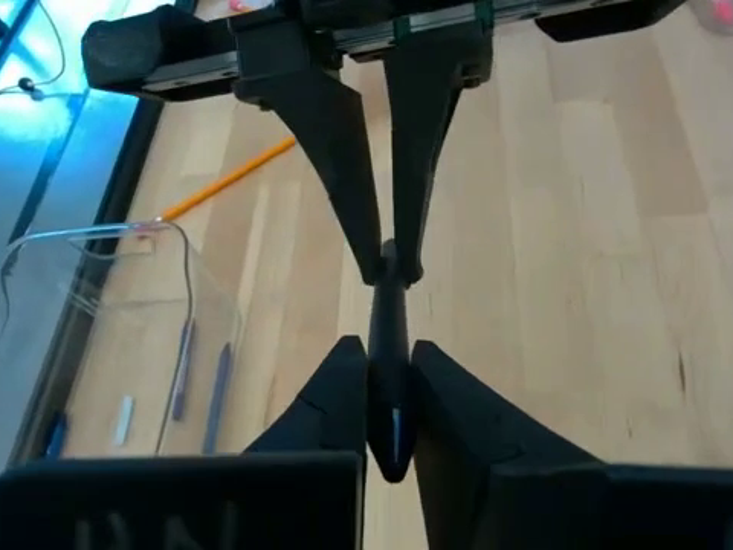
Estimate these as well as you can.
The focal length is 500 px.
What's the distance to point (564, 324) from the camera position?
Roughly 14.1 inches from the viewpoint.
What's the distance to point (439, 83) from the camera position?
Roughly 5.8 inches from the viewpoint.
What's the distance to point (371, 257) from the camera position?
Roughly 6.8 inches from the viewpoint.
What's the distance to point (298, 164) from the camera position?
Roughly 19.3 inches from the viewpoint.
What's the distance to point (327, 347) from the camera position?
Roughly 15.4 inches from the viewpoint.
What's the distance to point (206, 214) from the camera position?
Roughly 19.1 inches from the viewpoint.
